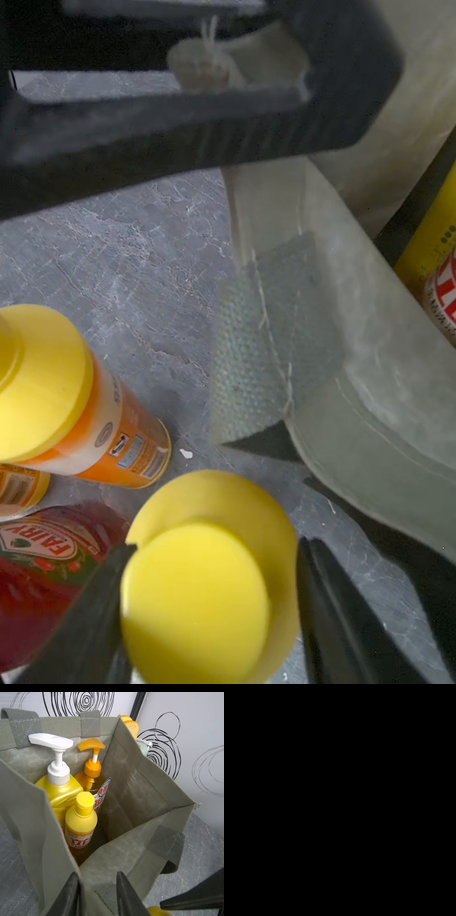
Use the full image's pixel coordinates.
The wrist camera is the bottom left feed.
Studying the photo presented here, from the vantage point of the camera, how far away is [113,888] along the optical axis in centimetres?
14.5

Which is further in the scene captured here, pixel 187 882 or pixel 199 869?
pixel 199 869

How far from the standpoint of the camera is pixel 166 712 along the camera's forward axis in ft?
2.05

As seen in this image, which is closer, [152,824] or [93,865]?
[93,865]

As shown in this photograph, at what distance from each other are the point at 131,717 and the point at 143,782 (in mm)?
636

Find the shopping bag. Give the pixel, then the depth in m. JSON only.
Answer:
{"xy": [142, 800], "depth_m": 0.246}

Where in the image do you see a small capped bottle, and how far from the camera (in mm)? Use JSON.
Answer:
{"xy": [80, 820], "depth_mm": 188}

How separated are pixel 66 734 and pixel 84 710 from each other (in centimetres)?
40.3

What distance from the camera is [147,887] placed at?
157 millimetres

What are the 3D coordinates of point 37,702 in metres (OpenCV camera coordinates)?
(-0.242, -0.309, 0.380)

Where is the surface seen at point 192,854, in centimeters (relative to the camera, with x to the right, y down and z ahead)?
(28.5, 17.1, 48.8)

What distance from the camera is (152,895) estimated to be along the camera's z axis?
1.173 ft

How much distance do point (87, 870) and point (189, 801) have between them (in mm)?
163

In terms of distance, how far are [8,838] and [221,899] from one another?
0.43 meters

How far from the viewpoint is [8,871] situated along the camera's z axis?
0.907 ft

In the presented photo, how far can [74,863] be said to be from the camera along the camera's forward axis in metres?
0.09

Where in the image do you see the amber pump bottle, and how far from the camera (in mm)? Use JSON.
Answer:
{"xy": [91, 773], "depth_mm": 260}

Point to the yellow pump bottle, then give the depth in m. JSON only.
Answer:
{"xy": [60, 788], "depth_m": 0.198}

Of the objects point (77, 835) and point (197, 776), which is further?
point (197, 776)

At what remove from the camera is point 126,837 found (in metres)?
0.21

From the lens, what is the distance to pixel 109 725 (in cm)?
24.4
